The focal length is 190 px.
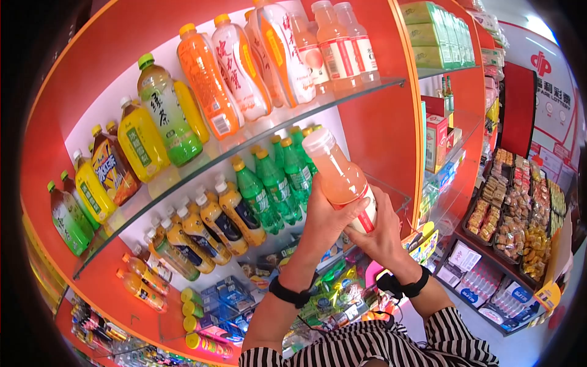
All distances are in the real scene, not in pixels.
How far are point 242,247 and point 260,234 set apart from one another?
0.071 m

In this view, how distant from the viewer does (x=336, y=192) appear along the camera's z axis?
0.844 ft

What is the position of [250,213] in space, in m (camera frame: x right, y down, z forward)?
(-0.157, 0.070, 0.497)

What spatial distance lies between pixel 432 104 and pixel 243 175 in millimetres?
637

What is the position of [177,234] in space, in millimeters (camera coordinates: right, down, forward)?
(-350, 127, 406)

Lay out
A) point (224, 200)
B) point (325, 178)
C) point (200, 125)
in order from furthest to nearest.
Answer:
point (224, 200) > point (200, 125) > point (325, 178)

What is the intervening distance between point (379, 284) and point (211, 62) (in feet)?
1.662

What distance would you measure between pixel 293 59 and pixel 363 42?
0.175 meters

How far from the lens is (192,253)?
0.440 metres

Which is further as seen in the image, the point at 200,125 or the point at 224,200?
the point at 224,200

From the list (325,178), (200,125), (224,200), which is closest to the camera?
(325,178)

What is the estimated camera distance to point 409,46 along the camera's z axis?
26.0cm

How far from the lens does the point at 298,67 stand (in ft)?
0.834

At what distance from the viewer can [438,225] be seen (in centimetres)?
128.7

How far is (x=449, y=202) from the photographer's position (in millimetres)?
1131

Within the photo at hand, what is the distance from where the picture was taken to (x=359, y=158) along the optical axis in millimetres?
704

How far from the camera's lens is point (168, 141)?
227 millimetres

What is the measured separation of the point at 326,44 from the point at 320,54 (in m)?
0.030

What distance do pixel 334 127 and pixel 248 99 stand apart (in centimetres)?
37.2

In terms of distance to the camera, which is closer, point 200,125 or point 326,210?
point 326,210

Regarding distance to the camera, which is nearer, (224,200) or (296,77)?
(296,77)

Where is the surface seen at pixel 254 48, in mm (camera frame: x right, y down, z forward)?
(-101, -265, 276)

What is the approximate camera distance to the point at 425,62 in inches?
15.90
